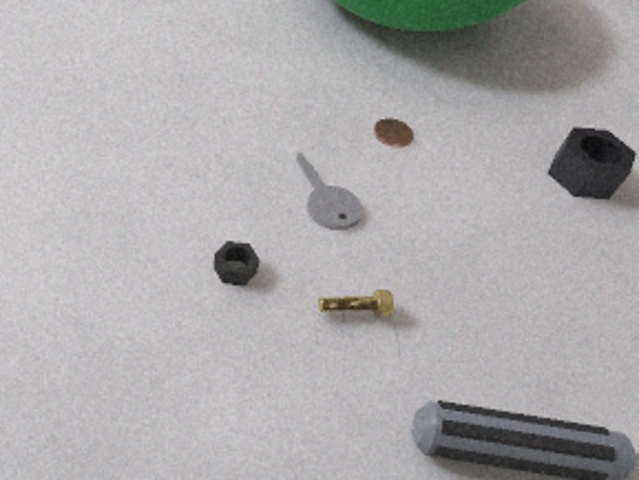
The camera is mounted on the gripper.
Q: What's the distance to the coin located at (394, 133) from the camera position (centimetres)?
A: It's roughly 33.8cm from the lens.
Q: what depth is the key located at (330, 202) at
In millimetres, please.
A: The key located at (330, 202) sits about 292mm away.
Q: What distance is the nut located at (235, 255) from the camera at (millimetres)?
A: The camera is 258mm from the nut located at (235, 255).
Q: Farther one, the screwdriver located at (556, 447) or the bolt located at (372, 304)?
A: Looks like the bolt.
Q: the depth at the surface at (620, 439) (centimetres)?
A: Maybe 21.8cm.
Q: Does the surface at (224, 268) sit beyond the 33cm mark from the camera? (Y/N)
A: N
